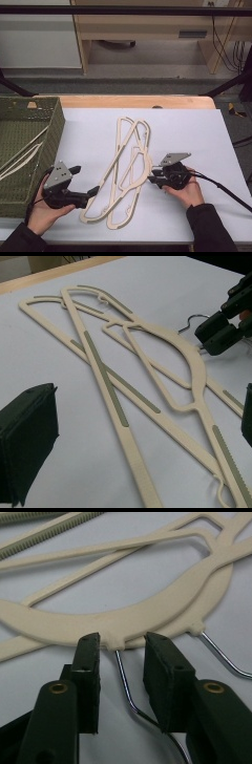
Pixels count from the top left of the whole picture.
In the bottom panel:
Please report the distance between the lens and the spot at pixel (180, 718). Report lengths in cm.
7 centimeters
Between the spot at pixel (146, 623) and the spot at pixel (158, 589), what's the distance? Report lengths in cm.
3 centimeters
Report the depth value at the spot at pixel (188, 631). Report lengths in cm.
13 centimeters
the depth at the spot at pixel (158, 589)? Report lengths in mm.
140 millimeters
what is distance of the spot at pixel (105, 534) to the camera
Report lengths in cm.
16 centimeters
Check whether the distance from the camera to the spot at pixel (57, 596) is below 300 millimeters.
yes
